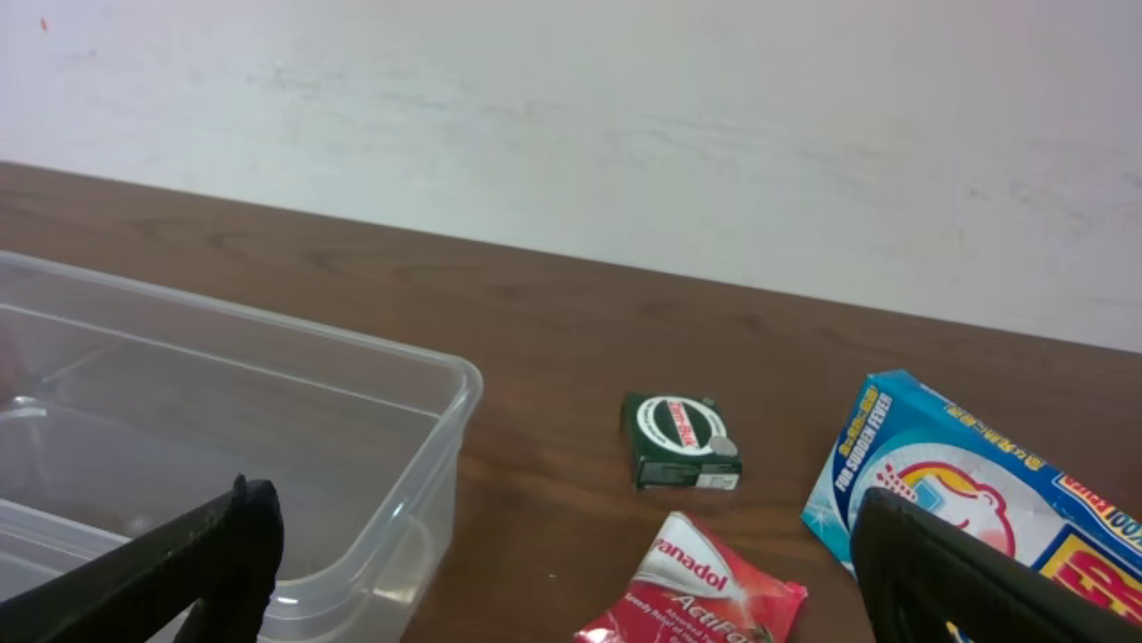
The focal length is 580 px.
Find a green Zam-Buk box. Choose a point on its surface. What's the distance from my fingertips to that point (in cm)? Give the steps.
Where the fingertips would meet: pixel (564, 532), depth ≈ 9.5 cm
Green Zam-Buk box: pixel (684, 452), depth ≈ 33.7 cm
Forward = object depth - fingertip depth = 33.7 - 9.5 = 24.2 cm
Right of the fingertips ≈ 6.9 cm
Down from the fingertips ≈ 4.3 cm
Straight-line distance = √(forward² + right² + down²) = √(24.2² + 6.9² + 4.3²) = 25.5 cm
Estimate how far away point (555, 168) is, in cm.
58.3
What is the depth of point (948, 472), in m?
0.255
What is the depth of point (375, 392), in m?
0.281
